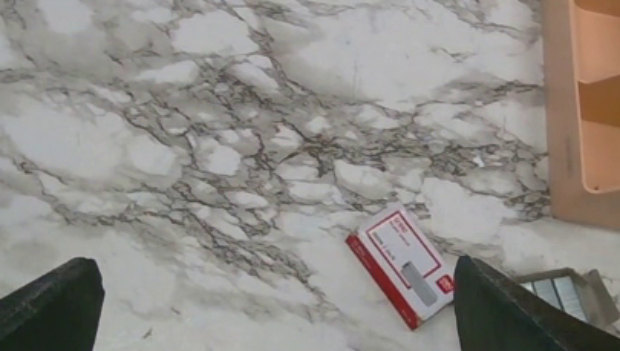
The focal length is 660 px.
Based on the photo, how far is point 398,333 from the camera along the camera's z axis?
1.279 ft

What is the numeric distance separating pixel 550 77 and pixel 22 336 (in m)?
0.448

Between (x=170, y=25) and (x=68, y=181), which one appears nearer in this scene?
(x=68, y=181)

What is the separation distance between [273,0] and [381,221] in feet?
0.618

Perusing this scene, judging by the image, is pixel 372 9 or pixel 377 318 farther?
pixel 372 9

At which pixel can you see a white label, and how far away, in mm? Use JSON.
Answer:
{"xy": [398, 258], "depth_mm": 394}

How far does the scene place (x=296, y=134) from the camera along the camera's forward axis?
1.438 feet

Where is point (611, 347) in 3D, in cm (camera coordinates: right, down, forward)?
(4.3, 2.4, 9.3)

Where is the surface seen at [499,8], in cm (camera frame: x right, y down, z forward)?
(14.7, -12.9, 51.5)

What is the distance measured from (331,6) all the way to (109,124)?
0.183 meters

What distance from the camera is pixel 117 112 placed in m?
0.425

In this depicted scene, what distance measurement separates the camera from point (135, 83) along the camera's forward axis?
1.431ft

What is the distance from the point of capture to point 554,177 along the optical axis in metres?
0.445

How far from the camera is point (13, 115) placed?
1.356 feet

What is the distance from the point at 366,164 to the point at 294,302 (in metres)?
0.105

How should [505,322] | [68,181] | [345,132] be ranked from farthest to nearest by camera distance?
[345,132], [68,181], [505,322]

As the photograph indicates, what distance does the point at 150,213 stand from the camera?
0.398 metres

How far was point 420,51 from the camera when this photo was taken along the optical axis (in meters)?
0.484
